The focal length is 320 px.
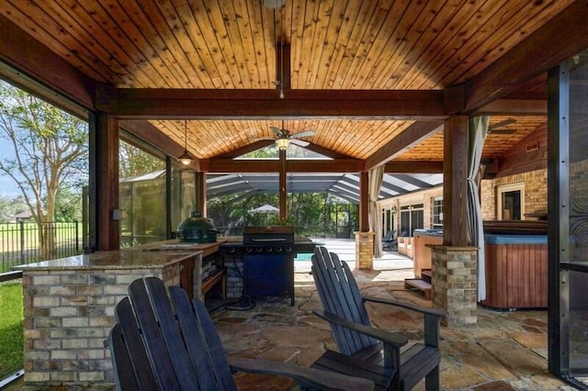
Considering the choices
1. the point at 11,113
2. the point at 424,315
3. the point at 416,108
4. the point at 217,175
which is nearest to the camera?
the point at 424,315

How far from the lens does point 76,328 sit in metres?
2.48

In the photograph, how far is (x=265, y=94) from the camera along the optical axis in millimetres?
3723

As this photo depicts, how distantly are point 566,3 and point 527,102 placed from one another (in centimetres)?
172

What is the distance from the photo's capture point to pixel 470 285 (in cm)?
367

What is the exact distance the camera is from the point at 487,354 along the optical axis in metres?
3.00

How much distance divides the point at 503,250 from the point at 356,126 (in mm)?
2992

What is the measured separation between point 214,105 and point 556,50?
3183 millimetres

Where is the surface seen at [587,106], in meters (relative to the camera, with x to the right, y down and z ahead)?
(2.31, -0.70, 2.54)

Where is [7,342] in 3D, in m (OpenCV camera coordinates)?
(-2.82, 1.45, 3.19)

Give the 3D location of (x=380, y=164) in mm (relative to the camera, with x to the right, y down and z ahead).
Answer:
(1910, -677, 7117)

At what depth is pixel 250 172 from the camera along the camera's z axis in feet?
25.7

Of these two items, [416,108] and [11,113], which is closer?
[11,113]

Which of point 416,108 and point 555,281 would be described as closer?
point 555,281

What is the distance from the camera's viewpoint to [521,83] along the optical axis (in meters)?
2.89

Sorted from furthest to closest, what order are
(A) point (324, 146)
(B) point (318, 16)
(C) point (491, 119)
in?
(A) point (324, 146) > (C) point (491, 119) > (B) point (318, 16)

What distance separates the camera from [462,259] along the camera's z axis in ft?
12.1

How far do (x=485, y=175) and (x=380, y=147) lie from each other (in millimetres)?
2707

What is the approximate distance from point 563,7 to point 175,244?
436cm

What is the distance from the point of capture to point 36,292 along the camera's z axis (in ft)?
8.07

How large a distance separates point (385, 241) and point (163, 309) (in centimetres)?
1208

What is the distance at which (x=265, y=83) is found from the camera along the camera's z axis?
14.1 ft
